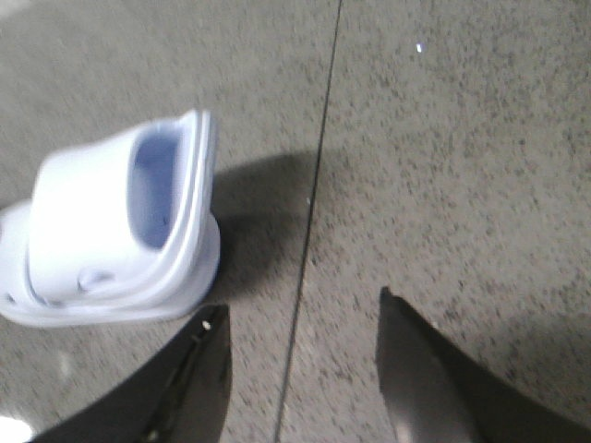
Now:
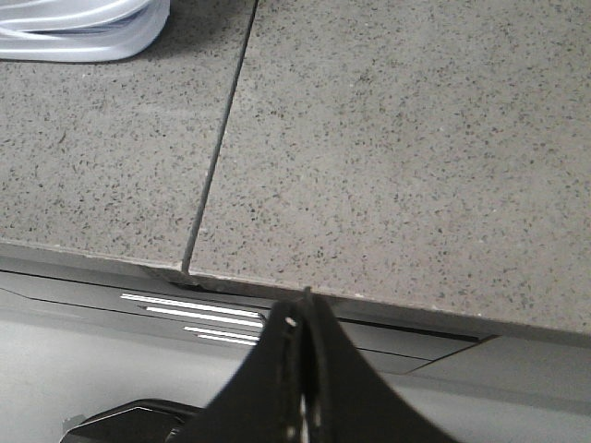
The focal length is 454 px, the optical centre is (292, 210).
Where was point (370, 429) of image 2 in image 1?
on the gripper
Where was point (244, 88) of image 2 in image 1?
[303, 338]
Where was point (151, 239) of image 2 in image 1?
out of view
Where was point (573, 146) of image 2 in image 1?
out of view
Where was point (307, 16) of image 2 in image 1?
[368, 227]
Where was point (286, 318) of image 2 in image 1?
on the gripper
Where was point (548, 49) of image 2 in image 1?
out of view
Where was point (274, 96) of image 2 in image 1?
[338, 348]
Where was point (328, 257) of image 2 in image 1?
out of view
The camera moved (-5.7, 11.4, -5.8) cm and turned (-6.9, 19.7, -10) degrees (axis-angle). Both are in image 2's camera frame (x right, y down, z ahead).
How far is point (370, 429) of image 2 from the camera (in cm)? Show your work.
In image 1: it moves with the camera, so can't triangulate
Estimated depth ≈ 6.3 cm
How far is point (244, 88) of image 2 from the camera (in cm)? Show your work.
In image 1: (303, 338)
Lens distortion: small
Without the rotation = (303, 338) rotated by (6.9, -19.7, 10) degrees = (125, 272)
Parallax in y = 272 - 88 = 184 px
Pixels from centre = 272 - 210 = 62 px
Depth = (focal length * move down - pixels from centre * move ahead) / parallax = (454 * 11.4 - 62 * (-5.8)) / 184 = (5175.6 - (-359.6)) / 184 = 5535.2 / 184 = 30.1 cm
